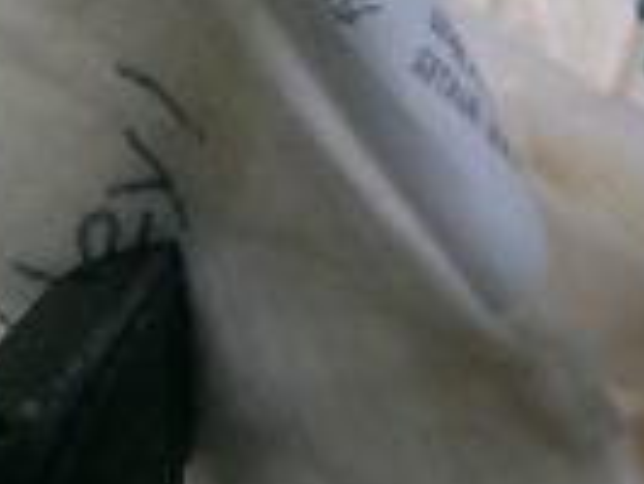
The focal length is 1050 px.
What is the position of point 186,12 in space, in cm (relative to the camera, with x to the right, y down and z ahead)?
(-1.1, -1.9, 8.6)

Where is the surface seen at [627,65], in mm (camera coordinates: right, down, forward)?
(27, -16, 91)

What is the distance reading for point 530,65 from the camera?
0.090m

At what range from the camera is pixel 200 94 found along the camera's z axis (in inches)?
3.47

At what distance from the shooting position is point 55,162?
0.296 ft

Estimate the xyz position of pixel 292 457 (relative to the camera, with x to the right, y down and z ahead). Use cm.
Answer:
(-0.2, 1.9, 9.2)

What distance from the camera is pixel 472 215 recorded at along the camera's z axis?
8.4 centimetres

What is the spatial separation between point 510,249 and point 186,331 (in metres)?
0.029

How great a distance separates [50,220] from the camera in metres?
0.091

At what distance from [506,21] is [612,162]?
0.017 meters

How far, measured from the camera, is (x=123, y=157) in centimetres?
9.0

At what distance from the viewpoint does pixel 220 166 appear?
8.9 cm

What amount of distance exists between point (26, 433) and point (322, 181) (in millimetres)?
30

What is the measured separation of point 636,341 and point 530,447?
1.3cm

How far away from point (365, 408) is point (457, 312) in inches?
0.47

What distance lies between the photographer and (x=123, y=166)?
0.090 meters

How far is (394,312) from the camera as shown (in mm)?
87
